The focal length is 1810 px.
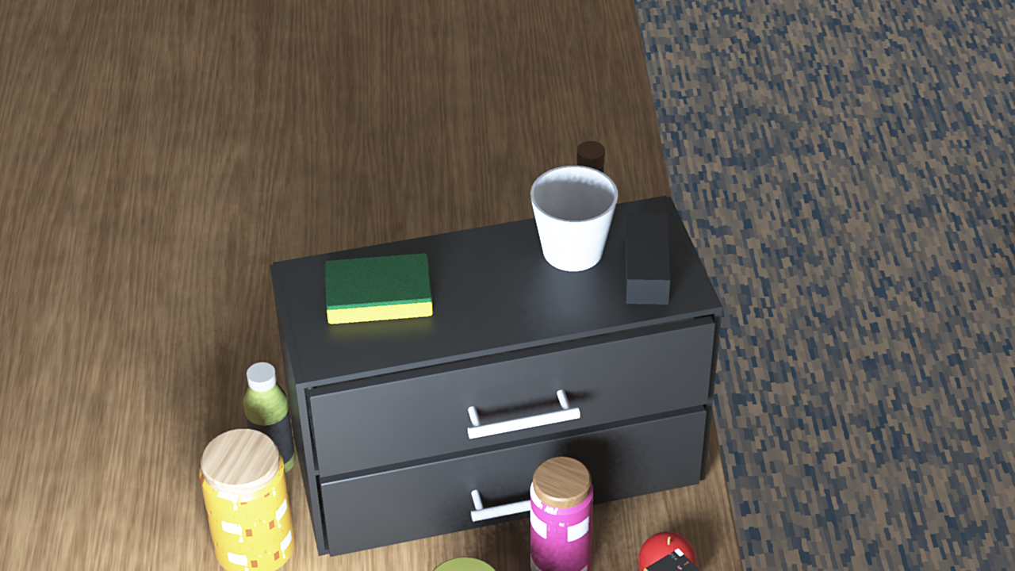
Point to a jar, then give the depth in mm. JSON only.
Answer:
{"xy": [247, 501], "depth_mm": 1812}

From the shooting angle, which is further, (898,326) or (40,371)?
(898,326)

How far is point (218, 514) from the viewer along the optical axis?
6.021 ft

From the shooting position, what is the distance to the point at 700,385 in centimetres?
186.3

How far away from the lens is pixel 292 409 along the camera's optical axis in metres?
1.940

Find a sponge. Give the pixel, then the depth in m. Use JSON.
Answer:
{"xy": [377, 288], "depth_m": 1.796}

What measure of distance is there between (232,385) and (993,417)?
1.650 metres

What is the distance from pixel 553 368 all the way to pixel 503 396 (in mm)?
57

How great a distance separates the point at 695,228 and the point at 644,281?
1.839 m

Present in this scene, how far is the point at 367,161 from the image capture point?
2.392 metres

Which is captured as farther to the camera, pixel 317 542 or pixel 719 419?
pixel 719 419

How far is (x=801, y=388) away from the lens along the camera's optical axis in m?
3.294

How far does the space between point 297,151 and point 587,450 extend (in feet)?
2.369

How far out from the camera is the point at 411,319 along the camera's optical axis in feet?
5.905

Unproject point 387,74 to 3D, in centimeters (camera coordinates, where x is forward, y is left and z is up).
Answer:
(252.8, 16.8, 29.6)

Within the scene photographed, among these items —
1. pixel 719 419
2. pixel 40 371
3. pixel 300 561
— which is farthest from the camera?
pixel 719 419

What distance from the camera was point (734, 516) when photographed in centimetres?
308.2

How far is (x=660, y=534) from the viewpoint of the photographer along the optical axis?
1873 millimetres

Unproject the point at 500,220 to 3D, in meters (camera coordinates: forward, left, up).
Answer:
(2.305, 0.009, 0.083)
